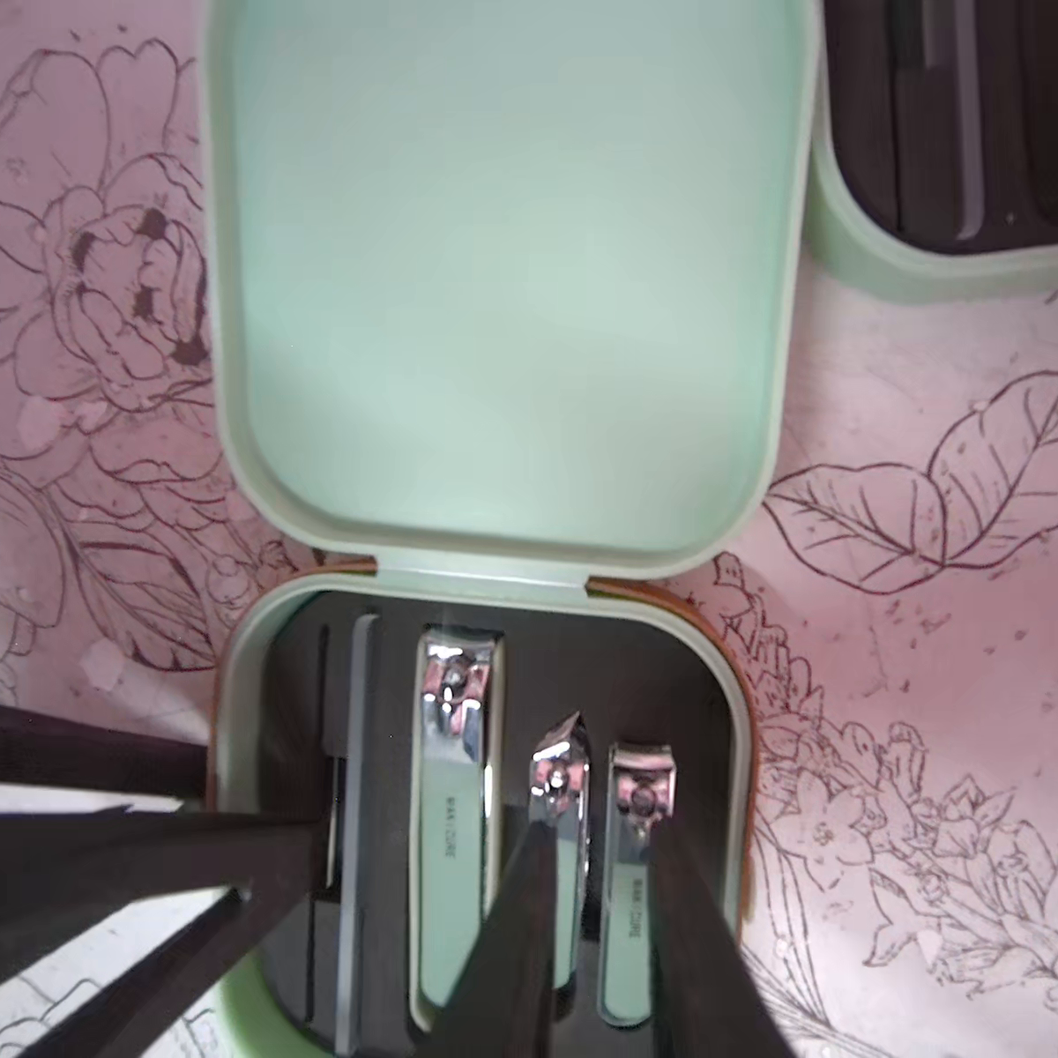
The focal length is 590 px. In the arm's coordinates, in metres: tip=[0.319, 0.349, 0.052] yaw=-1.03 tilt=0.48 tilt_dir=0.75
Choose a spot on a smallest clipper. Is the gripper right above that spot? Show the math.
Smallest clipper: at (640, 778)
Where the gripper would land: (617, 791)
Gap right in the image ~ 0.005 m
Gap up in the image ~ 0.002 m
Image right, in the arm's axes = (cos(yaw), sin(yaw)) = (cos(-1.03), sin(-1.03)) = (0.515, -0.857)
Image up, in the arm's axes = (-sin(yaw), cos(yaw)) = (0.857, 0.515)
Move = gap right * image right + gap up * image up = 0.005 * (0.515, -0.857) + 0.002 * (0.857, 0.515) = (0.004, -0.003) m
New position = tip + move = (0.319, 0.349) + (0.004, -0.003) = (0.323, 0.346) m
Length of the move = sqrt(0.004**2 + (-0.003)**2) = 0.005 m
Lined up (within 0.02 m)? 0.005 < 0.02, so yes
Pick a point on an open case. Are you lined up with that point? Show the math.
Open case: at (502, 275)
Where the gripper would land: (617, 791)
Gap right in the image ~ -0.021 m
Gap up in the image ~ 0.092 m
Image right, in the arm's axes = (cos(yaw), sin(yaw)) = (cos(-1.03), sin(-1.03)) = (0.515, -0.857)
Image up, in the arm's axes = (-sin(yaw), cos(yaw)) = (0.857, 0.515)
Move = gap right * image right + gap up * image up = -0.021 * (0.515, -0.857) + 0.092 * (0.857, 0.515) = (0.068, 0.065) m
New position = tip + move = (0.319, 0.349) + (0.068, 0.065) = (0.387, 0.414) m
Length of the move = sqrt(0.068**2 + 0.065**2) = 0.094 m
Lined up (within 0.02 m)? 0.094 >= 0.02, so no
